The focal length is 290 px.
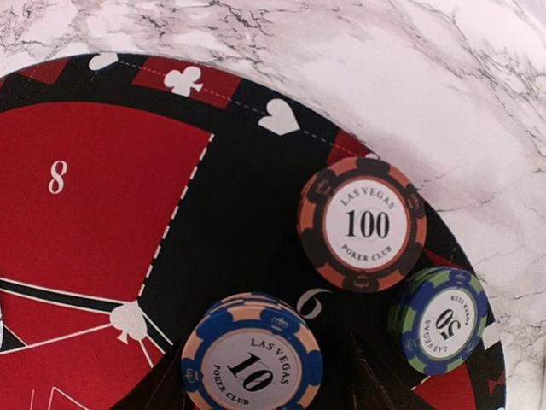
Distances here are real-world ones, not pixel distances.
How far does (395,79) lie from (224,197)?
8.9 cm

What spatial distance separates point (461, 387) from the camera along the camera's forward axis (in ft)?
0.311

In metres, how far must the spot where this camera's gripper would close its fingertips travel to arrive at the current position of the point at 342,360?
0.028

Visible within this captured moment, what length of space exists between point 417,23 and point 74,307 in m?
0.205

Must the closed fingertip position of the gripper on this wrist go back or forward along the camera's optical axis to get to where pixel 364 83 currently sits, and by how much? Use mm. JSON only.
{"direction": "forward", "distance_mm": 19}

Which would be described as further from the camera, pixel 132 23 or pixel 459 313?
pixel 132 23

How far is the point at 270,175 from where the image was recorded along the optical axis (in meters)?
0.103

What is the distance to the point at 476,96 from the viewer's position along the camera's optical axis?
11.5cm

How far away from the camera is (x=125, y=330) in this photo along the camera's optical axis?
0.094 meters

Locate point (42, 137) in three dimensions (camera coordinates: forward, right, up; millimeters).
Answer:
(102, -99, 29)

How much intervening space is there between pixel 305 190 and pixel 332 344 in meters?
0.057

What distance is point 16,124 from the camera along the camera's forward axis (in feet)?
0.335

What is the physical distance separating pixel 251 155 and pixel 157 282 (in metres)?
0.056

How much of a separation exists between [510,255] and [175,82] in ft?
0.557

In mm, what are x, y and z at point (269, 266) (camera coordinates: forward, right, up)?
(99, 1, -22)

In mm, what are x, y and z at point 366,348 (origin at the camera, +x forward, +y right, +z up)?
(80, 31, -45)

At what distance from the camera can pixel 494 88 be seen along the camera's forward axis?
0.117 metres

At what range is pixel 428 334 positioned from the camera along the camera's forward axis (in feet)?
0.277

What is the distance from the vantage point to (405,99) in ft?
0.369

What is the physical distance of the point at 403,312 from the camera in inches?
3.46

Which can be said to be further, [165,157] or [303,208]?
[165,157]

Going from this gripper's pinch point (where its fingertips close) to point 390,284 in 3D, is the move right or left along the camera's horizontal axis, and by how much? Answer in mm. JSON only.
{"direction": "right", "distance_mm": 35}

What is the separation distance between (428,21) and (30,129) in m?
0.205

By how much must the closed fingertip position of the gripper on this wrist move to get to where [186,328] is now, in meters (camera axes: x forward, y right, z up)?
(0.002, -0.029, 0.008)
